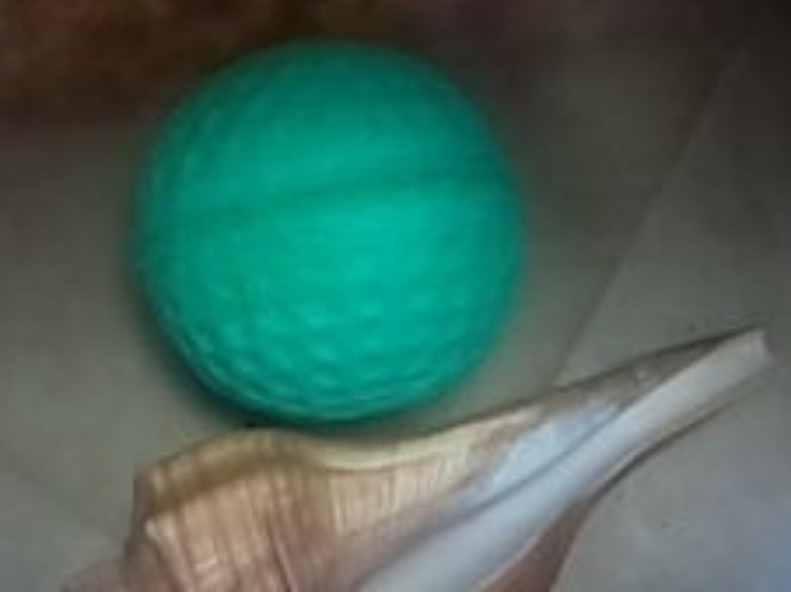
Q: What's the z-distance of the seashell from the camera? Round it. Write numbers in words.
A: eleven centimetres
Q: What's the z-distance of the green ball from the camera? Round it. Write numbers in words.
A: eleven centimetres
Q: Please work out how wide the green ball is. Round it. Write numbers in words.
A: four centimetres
